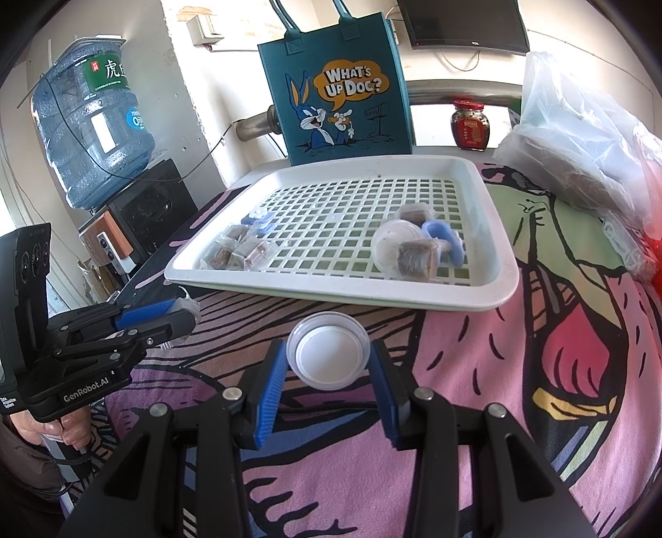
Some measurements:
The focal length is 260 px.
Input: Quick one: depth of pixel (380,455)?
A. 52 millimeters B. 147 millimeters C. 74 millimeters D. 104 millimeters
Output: D
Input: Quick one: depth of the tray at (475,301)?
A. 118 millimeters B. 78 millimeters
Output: A
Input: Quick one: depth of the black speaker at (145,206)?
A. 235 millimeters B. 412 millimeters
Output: B
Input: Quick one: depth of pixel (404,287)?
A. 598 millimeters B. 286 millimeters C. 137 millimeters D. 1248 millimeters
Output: C
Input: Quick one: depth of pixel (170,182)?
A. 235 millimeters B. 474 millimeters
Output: B
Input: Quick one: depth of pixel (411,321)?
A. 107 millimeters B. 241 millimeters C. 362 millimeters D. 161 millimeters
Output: D
